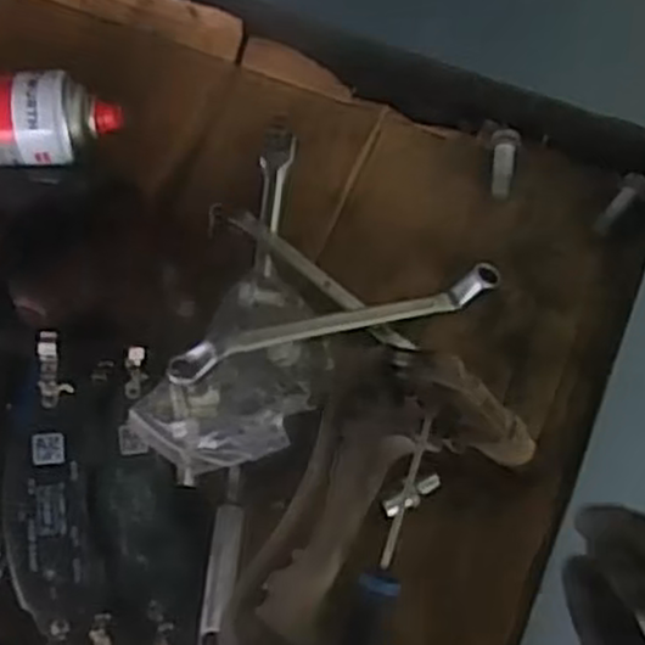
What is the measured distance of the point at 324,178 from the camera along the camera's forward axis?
2.126ft

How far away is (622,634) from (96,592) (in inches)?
11.08

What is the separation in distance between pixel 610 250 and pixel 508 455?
16.9cm

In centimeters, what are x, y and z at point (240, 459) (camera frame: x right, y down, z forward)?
(-4.8, 8.0, 54.6)

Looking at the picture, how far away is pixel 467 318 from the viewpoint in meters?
0.606

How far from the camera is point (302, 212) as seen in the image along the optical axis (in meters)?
0.639

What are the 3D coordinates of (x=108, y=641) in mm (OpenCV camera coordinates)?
(-119, 178, 522)

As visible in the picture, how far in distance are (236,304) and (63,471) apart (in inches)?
5.42

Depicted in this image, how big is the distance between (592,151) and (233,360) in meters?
0.294

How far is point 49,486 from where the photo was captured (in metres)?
0.516

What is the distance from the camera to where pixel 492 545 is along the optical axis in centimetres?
55.9

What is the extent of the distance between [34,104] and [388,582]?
37.7 centimetres

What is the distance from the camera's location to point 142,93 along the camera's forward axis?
2.286 ft

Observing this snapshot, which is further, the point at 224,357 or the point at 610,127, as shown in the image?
the point at 610,127

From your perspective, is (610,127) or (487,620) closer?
(487,620)

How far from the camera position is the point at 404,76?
66.2cm

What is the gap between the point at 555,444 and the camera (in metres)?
0.583

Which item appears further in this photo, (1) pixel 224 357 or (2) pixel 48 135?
(2) pixel 48 135

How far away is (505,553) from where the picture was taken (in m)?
0.558

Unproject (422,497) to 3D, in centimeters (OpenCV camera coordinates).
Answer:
(6.1, 10.6, 56.7)

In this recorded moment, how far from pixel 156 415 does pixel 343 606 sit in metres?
0.150
